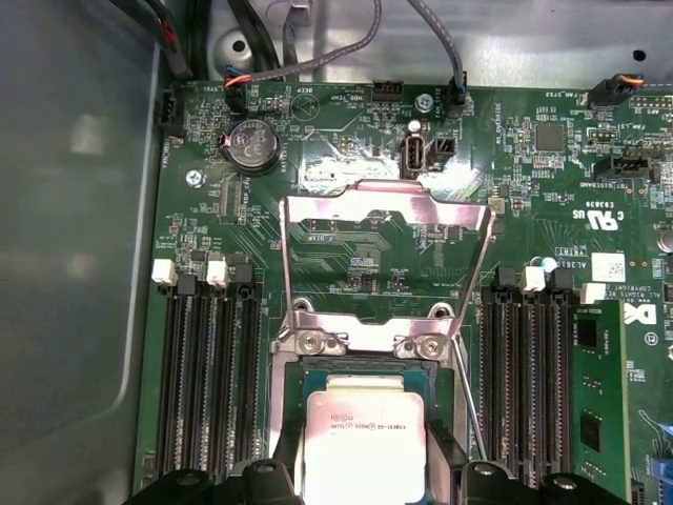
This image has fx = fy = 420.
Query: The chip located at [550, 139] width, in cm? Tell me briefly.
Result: Measured across, the chip located at [550, 139] comes to 1.2 cm.
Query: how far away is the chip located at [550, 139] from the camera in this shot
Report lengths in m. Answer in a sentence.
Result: The camera sees the chip located at [550, 139] at a depth of 0.171 m.
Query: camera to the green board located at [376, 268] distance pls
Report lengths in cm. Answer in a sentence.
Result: The green board located at [376, 268] appears at a camera distance of 16.7 cm.
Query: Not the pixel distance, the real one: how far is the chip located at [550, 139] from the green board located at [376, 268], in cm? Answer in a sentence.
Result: The chip located at [550, 139] and the green board located at [376, 268] sit about 9.0 cm from each other.
